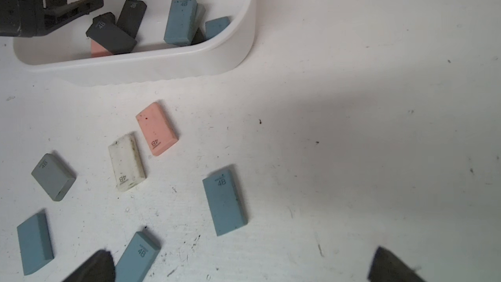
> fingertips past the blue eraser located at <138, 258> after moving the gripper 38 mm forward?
nope
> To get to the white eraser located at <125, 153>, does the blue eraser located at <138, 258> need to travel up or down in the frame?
up
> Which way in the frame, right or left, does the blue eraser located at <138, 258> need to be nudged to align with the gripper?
right
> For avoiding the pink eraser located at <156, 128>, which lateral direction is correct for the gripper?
right
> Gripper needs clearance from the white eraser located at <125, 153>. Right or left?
right
